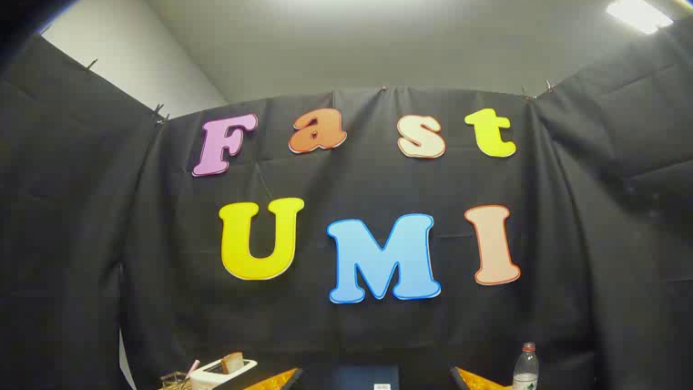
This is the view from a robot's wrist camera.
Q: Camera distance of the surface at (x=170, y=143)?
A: Approximately 1191 millimetres.
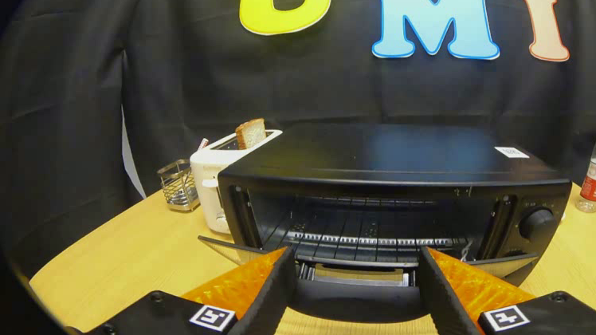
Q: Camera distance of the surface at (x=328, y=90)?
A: Approximately 617 millimetres.
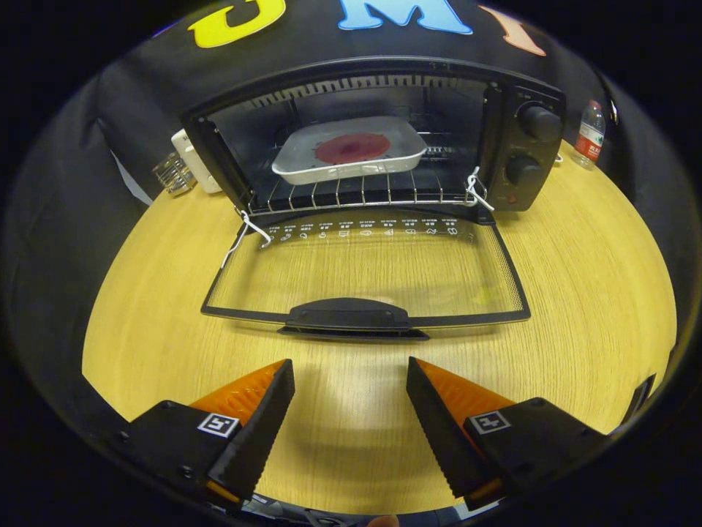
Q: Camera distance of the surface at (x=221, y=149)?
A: Approximately 154 millimetres.
